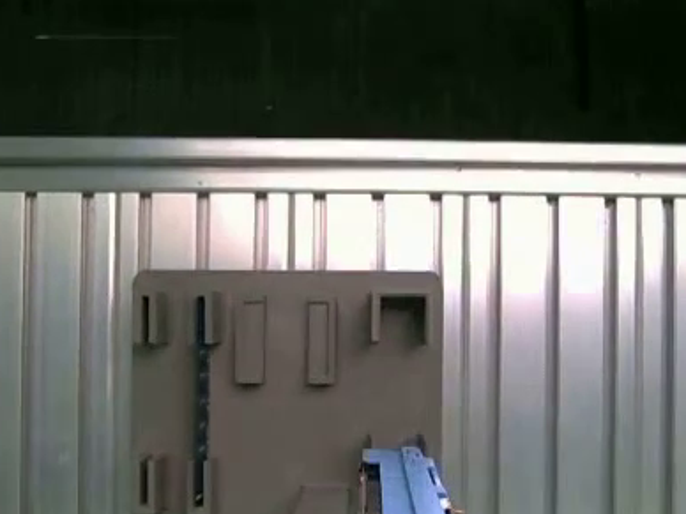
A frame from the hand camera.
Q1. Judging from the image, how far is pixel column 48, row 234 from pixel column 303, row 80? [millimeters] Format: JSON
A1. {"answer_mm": 916}

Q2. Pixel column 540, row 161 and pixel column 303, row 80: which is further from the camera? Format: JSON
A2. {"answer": "pixel column 303, row 80"}

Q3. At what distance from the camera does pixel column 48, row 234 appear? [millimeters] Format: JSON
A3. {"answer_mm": 484}

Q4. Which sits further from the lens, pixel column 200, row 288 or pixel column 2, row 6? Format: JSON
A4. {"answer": "pixel column 2, row 6"}

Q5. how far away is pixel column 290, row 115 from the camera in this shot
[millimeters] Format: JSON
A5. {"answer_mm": 1330}

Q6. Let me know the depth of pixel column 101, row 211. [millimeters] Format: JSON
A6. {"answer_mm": 485}

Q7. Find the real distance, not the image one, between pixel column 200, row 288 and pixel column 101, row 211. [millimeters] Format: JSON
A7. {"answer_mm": 88}

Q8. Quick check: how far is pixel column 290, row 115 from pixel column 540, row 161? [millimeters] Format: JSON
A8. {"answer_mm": 901}

